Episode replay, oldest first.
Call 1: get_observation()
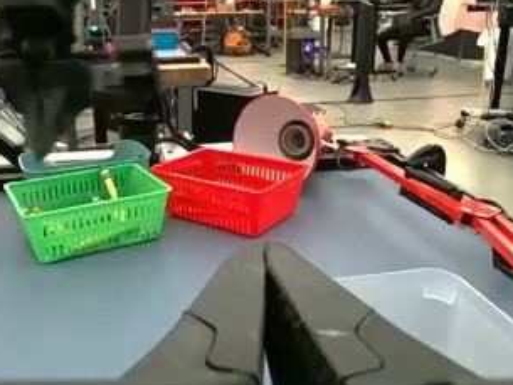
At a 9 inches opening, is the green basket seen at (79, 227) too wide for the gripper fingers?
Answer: No
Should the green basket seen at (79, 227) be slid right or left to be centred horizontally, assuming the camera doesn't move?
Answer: right
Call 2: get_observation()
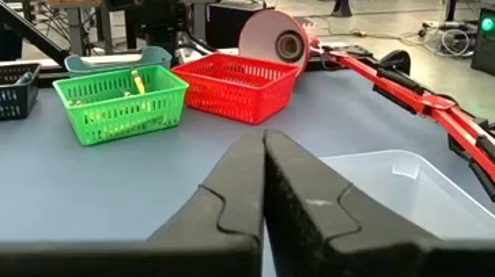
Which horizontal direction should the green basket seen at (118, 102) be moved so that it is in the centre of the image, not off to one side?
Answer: right
